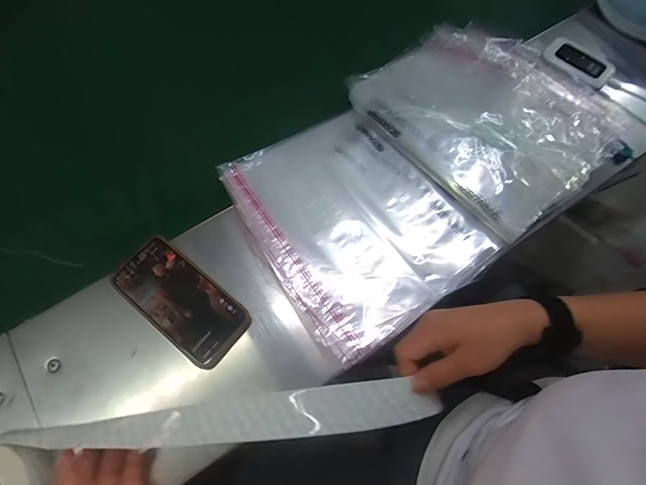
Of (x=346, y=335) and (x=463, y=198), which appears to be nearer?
(x=346, y=335)

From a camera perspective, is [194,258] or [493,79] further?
[493,79]

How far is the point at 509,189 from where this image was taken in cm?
45.0

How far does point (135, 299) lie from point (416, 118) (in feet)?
1.334

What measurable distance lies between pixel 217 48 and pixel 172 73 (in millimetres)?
112

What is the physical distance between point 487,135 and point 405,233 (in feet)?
0.523

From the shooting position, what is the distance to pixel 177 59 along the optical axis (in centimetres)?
71.1

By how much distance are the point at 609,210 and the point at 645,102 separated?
517 mm

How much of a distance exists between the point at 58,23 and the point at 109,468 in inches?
29.98

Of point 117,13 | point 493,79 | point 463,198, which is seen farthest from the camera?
point 117,13

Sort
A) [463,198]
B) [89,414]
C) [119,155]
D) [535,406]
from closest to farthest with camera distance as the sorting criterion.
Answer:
[535,406] < [89,414] < [463,198] < [119,155]

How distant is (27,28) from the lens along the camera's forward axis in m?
0.691

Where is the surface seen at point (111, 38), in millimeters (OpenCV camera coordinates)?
(-400, -387, 713)

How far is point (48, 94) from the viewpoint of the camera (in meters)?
0.734

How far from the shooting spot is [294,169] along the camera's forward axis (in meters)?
0.496

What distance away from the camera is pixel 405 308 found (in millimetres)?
426

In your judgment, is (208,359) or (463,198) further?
(463,198)

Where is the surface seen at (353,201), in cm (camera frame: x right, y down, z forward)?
(3.8, -5.2, 47.6)

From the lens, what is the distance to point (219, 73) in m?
0.699

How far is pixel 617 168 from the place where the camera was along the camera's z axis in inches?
19.36

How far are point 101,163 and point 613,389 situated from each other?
0.871 meters

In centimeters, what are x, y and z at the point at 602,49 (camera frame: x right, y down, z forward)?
(46.1, -31.8, 62.1)

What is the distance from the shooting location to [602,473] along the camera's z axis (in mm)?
214
